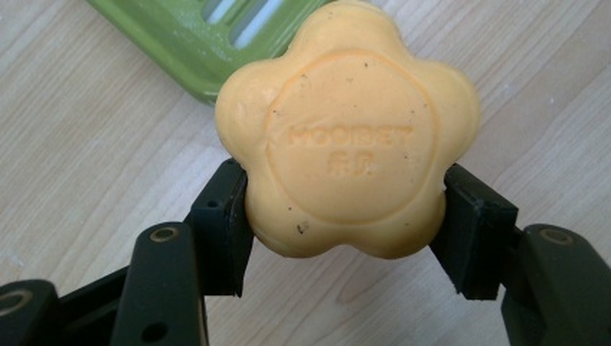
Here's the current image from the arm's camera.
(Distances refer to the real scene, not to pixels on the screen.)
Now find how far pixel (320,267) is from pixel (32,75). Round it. 18 centimeters
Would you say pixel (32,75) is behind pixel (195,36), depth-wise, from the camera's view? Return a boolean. true
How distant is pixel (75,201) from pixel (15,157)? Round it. 4 centimeters
